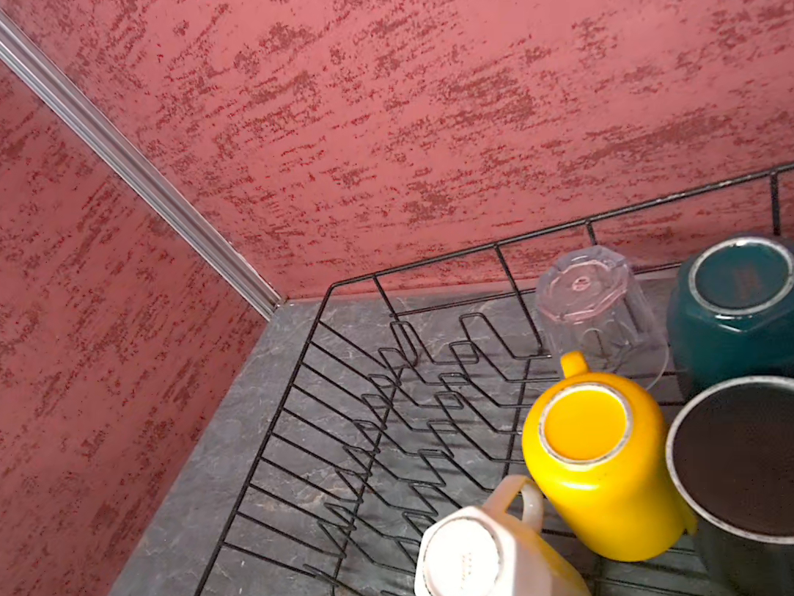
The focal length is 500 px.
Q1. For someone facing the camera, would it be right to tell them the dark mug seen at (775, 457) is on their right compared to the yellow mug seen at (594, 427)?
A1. No

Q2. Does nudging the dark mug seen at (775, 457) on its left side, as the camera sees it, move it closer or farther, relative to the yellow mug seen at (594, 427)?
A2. Farther

